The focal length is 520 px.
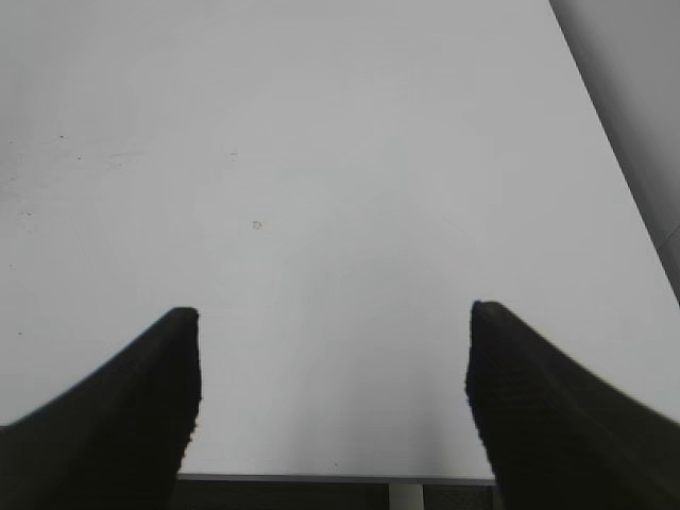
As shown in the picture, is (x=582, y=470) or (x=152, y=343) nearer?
(x=582, y=470)

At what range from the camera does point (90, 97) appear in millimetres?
492

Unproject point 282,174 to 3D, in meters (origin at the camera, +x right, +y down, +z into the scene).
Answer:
(-0.051, -0.051, 0.443)

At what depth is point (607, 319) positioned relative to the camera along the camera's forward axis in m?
0.373

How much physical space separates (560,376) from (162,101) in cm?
47.9

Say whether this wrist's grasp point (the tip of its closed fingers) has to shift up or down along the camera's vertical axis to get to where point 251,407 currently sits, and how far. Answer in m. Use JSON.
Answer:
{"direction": "down", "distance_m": 0.082}

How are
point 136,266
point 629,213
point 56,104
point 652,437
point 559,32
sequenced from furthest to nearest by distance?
point 559,32
point 56,104
point 629,213
point 136,266
point 652,437

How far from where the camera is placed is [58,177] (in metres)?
0.432

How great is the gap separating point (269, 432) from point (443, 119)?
12.53 inches

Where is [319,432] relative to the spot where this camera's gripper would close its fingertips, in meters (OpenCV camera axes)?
(-0.013, 0.096, 0.199)

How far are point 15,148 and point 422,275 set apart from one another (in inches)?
14.22

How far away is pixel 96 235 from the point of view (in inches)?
15.72

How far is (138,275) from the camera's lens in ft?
1.245

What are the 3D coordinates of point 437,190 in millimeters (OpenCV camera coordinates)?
(80, -37, 438)

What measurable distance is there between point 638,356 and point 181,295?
12.53 inches

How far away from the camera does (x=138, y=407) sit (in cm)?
8.6

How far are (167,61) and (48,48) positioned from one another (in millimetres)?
123

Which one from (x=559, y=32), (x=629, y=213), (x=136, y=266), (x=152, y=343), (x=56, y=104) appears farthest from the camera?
(x=559, y=32)

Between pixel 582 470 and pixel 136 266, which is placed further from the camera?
pixel 136 266

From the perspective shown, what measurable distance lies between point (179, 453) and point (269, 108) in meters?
0.421

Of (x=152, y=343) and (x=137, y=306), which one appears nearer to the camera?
(x=152, y=343)

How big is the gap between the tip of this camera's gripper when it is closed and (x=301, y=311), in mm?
249

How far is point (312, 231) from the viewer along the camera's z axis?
0.409 meters

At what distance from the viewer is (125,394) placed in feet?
0.270

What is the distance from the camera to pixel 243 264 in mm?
389

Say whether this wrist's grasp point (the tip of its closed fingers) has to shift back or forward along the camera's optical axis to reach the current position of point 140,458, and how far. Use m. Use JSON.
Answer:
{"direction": "back", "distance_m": 0.034}

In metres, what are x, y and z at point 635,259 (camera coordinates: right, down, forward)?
(0.225, 0.019, 0.404)
